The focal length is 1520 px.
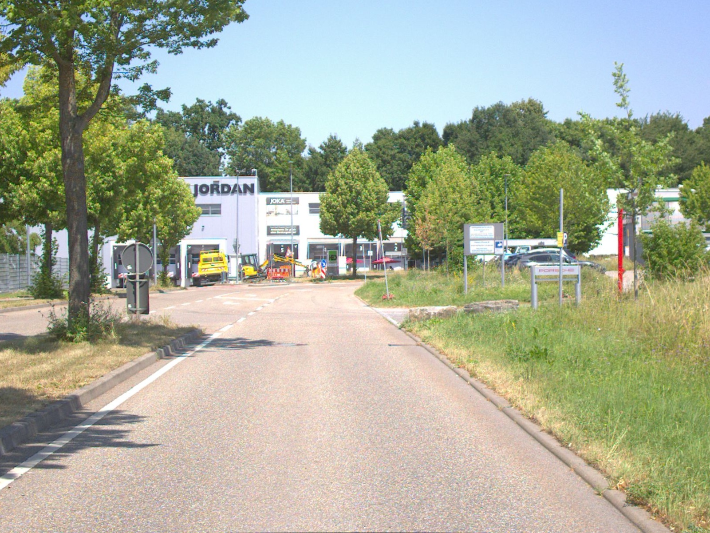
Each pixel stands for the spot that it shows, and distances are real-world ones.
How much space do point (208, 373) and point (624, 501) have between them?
35.9ft

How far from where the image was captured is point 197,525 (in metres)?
8.34

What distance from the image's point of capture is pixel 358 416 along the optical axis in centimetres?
1394

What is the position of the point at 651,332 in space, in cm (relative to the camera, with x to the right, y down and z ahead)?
(412, 91, 2116)

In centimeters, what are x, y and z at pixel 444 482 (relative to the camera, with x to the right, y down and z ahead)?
(58, 140, 993)

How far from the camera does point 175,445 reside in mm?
11809

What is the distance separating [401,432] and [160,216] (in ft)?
222

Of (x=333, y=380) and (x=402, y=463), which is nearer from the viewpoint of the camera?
(x=402, y=463)

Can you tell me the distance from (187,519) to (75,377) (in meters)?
8.53

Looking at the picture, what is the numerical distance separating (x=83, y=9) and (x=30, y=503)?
11337 mm

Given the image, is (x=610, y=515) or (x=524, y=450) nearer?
(x=610, y=515)

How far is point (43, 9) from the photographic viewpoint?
62.0ft

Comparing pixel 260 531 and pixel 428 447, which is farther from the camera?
pixel 428 447

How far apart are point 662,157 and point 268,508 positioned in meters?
19.5

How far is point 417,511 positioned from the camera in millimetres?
8789

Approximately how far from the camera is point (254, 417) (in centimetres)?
1383

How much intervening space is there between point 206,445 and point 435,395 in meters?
5.00

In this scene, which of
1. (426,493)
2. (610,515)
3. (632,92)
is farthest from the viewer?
(632,92)

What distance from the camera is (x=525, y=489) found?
9545 millimetres

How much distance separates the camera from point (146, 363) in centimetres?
1948

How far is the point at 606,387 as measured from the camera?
14.5 meters

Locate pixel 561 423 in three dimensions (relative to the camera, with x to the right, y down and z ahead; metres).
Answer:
(1.69, 1.28, 12.49)

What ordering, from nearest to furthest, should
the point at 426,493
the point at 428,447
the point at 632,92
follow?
1. the point at 426,493
2. the point at 428,447
3. the point at 632,92
